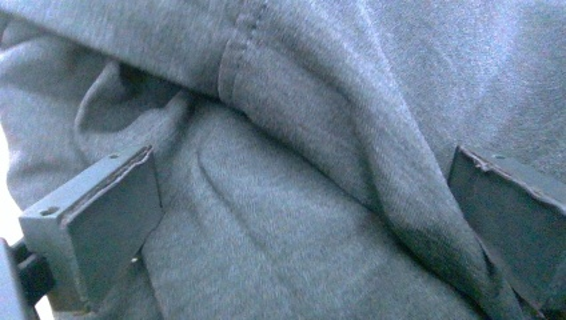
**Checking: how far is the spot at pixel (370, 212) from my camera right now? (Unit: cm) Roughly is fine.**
9 cm

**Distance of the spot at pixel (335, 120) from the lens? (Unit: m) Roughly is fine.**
0.09 m

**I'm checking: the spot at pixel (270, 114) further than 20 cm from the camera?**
no

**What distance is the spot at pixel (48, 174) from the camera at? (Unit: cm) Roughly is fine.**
10 cm

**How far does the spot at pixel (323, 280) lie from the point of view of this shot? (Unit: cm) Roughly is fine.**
8 cm

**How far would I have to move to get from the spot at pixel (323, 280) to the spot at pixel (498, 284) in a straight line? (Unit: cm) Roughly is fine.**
5 cm

